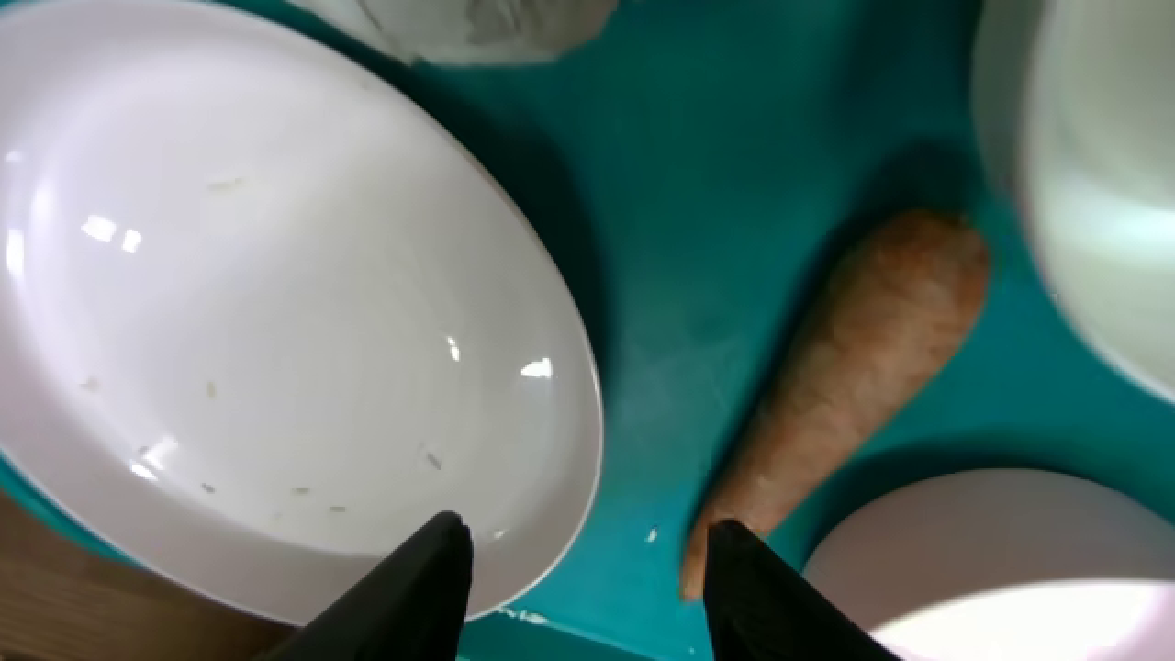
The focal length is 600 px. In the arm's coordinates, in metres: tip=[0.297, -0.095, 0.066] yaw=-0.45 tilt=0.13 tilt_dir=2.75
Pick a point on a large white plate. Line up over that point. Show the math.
Large white plate: pixel (300, 369)
Where the gripper would land: (622, 341)
Error right in the image ≈ -0.091 m
Error up in the image ≈ -0.013 m
Image right, in the arm's axes = (cos(yaw), sin(yaw)) = (cos(-0.45), sin(-0.45)) = (0.900, -0.435)
Image up, in the arm's axes = (-sin(yaw), cos(yaw)) = (0.435, 0.900)
Move = error right * image right + error up * image up = -0.091 * (0.900, -0.435) + (-0.013) * (0.435, 0.900) = (-0.088, 0.028) m
New position = tip + move = (0.297, -0.095) + (-0.088, 0.028) = (0.209, -0.067) m
Length of the move = sqrt((-0.088)^2 + 0.028^2) = 0.092 m
Lined up before moving (within 0.02 m)? 0.092 >= 0.02, so no
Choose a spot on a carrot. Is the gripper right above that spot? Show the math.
Carrot: pixel (887, 327)
Where the gripper would land: (622, 341)
Error right in the image ≈ 0.056 m
Error up in the image ≈ 0.020 m
Image right, in the arm's axes = (cos(yaw), sin(yaw)) = (cos(-0.45), sin(-0.45)) = (0.900, -0.435)
Image up, in the arm's axes = (-sin(yaw), cos(yaw)) = (0.435, 0.900)
Move = error right * image right + error up * image up = 0.056 * (0.900, -0.435) + 0.020 * (0.435, 0.900) = (0.059, -0.006) m
New position = tip + move = (0.297, -0.095) + (0.059, -0.006) = (0.356, -0.101) m
Length of the move = sqrt(0.059^2 + (-0.006)^2) = 0.059 m
Lined up (within 0.02 m)? 0.059 >= 0.02, so no
